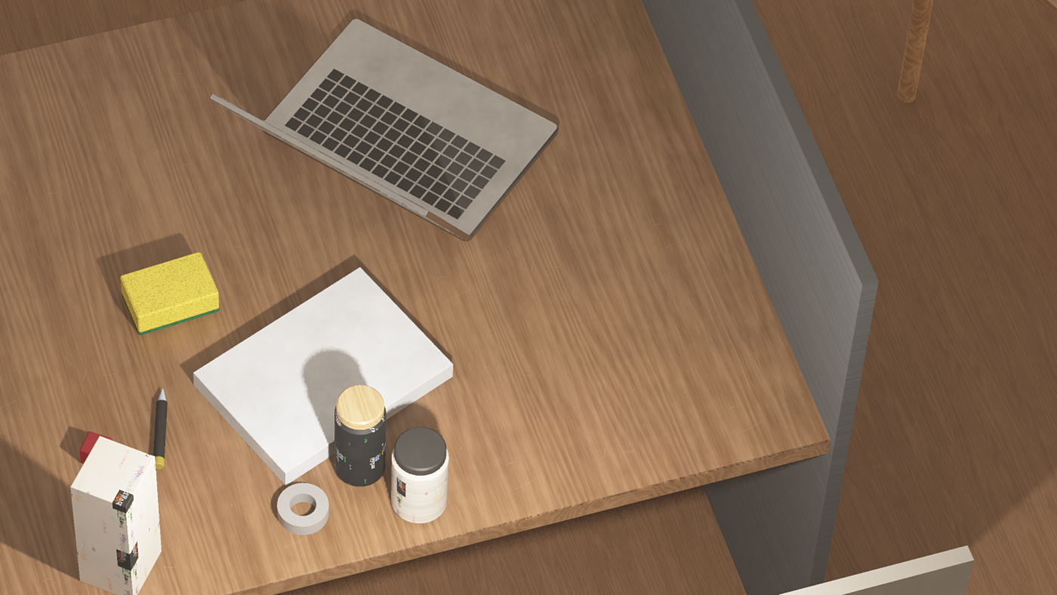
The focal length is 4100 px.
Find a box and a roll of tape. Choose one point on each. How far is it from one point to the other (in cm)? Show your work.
Box: pixel (314, 368), depth ~ 498.7 cm
Roll of tape: pixel (304, 522), depth ~ 487.1 cm
Gap in the image plane ~ 18.1 cm
Depth gap = 498.7 - 487.1 = 11.6 cm
Total distance = sqrt(gap in the image plane**2 + depth gap**2) = sqrt(18.1**2 + 11.6**2) = 21.5 cm
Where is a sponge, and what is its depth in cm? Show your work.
Position in the image: (170, 293)
Edges: (126, 306), (213, 280)
Apparent span = sqrt((213 - 126)**2 + (306 - 280)**2) = 91 px
True span ~ 11.1 cm
Depth = focal length * true span / apparent span = 4100 * 11.1 / 91 = 500.1 cm
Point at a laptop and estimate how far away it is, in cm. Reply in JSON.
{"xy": [408, 129], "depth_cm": 522.2}
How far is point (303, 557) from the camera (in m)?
4.865
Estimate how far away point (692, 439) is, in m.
4.982
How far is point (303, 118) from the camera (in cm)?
522.5
